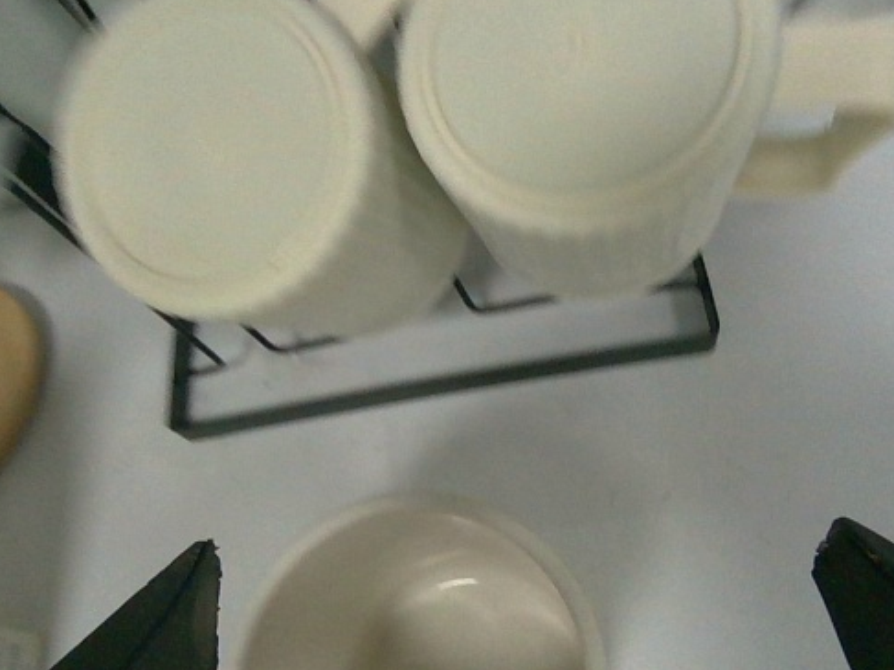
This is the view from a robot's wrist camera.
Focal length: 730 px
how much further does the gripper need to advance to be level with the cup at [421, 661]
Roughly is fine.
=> 10 cm
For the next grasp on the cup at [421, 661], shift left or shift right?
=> left
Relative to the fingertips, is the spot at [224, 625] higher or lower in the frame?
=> lower
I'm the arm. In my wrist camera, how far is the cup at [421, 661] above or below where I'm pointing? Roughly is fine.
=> 14 cm down
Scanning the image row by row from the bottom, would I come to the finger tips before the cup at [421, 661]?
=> no
